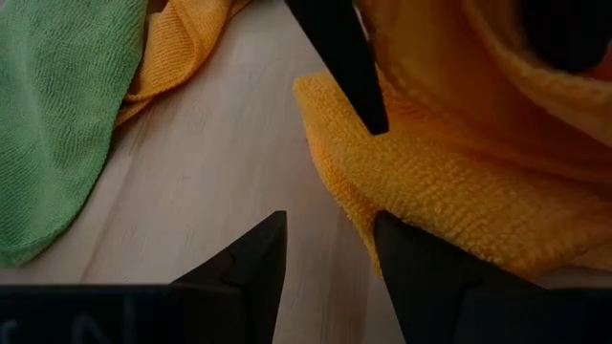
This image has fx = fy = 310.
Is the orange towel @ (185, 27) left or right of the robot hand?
left
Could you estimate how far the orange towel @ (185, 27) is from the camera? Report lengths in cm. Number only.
18.5
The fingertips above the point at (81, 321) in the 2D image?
yes
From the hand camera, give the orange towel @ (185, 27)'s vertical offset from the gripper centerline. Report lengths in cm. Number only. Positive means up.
+7.6
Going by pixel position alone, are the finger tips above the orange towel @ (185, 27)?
no
